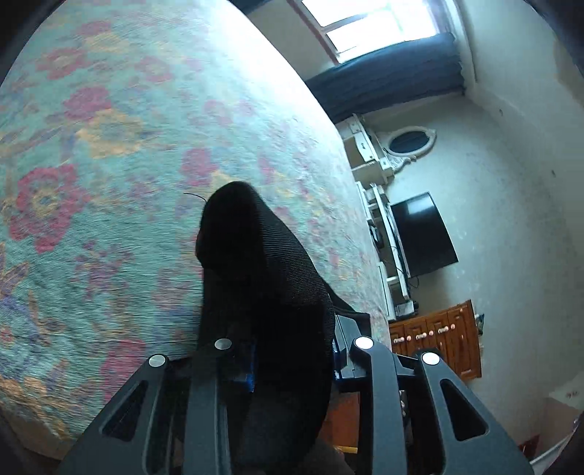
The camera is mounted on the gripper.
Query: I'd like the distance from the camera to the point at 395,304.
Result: around 189.5 centimeters
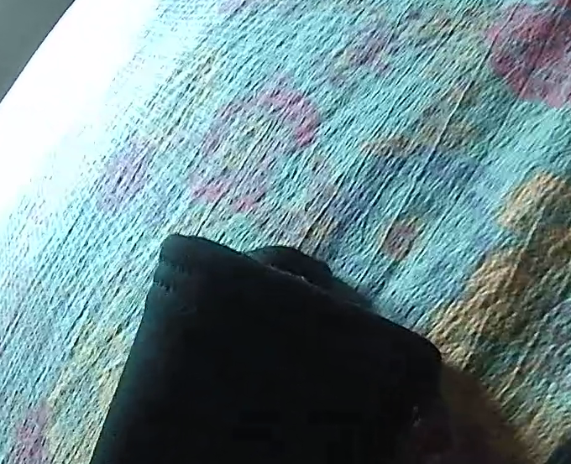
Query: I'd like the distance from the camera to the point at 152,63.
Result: around 42.1 centimeters
